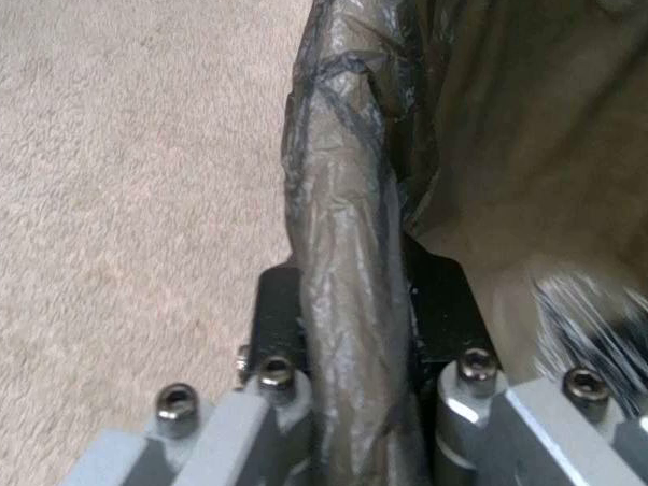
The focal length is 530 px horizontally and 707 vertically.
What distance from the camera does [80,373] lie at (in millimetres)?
336

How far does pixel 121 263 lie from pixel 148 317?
3.9 centimetres

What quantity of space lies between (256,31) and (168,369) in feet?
0.75

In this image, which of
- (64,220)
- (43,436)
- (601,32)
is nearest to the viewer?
(601,32)

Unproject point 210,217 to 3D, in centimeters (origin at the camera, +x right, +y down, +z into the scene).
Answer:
(-8.1, -1.4, 37.7)

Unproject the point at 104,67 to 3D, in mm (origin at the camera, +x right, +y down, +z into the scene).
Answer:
(-183, -110, 432)

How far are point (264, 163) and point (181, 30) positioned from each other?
13.2 centimetres

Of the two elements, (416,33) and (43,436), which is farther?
(43,436)

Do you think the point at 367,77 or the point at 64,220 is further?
the point at 64,220

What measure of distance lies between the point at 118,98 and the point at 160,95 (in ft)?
0.11

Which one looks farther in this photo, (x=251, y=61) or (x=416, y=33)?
(x=251, y=61)

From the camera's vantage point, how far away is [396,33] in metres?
0.13

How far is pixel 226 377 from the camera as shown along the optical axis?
0.33 m

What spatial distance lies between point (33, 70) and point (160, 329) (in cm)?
22.1

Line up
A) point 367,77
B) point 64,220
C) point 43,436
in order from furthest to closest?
1. point 64,220
2. point 43,436
3. point 367,77

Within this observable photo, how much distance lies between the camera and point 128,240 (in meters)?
0.37

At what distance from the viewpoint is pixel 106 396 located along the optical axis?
330 mm

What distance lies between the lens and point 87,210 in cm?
38.1

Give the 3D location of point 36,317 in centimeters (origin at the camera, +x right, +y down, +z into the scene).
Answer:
(-19.3, 3.8, 35.0)

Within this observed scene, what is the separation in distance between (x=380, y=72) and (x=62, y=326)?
300 millimetres

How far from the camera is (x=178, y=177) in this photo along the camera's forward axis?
390 mm

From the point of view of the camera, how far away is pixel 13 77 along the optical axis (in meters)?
0.43

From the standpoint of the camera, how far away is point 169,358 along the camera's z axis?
33.8cm
